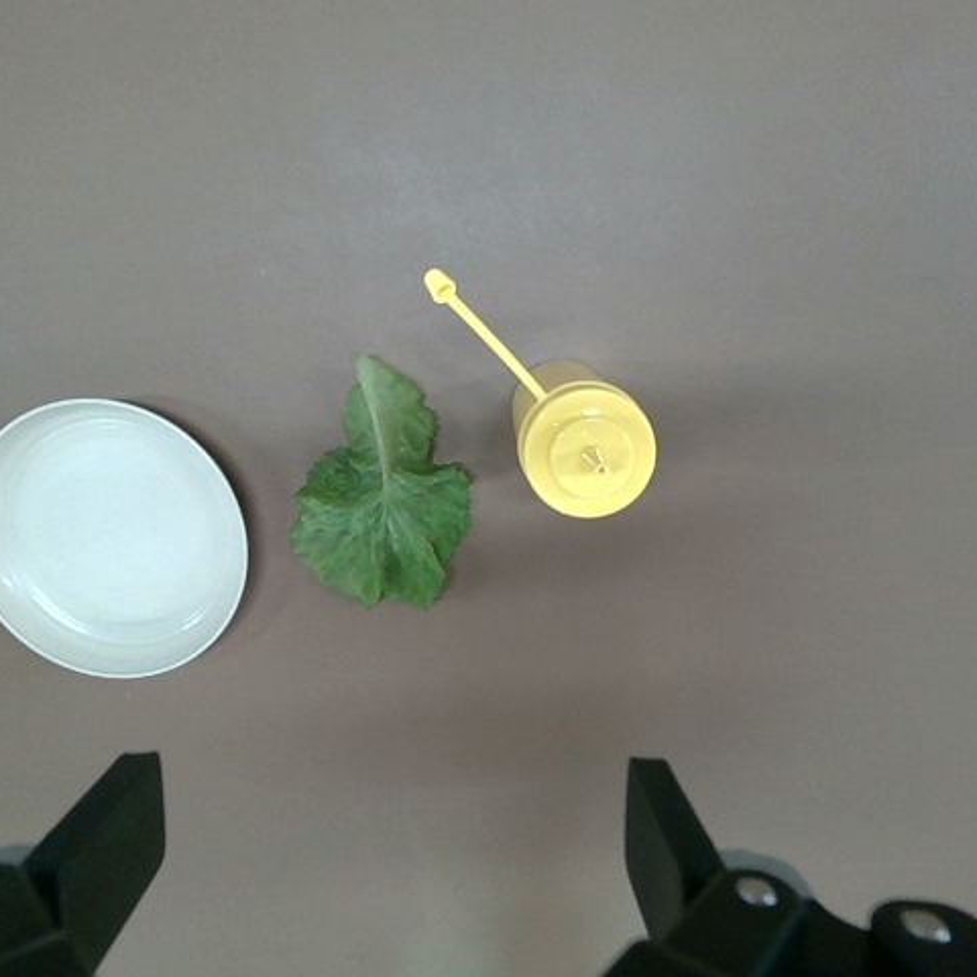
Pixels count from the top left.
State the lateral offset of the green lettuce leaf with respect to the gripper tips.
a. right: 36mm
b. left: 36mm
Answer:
b. left: 36mm
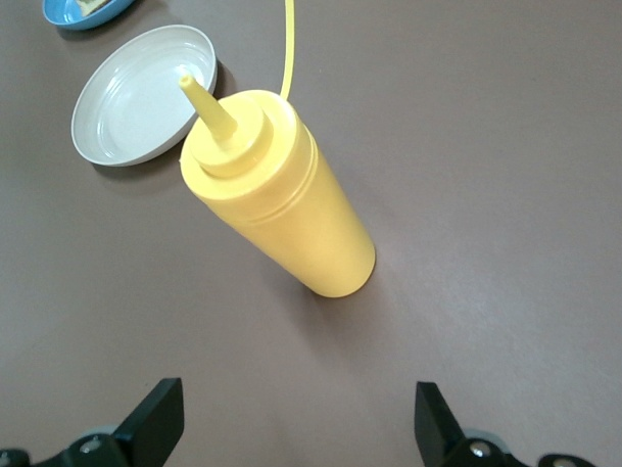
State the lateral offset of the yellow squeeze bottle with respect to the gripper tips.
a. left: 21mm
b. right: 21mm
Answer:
a. left: 21mm
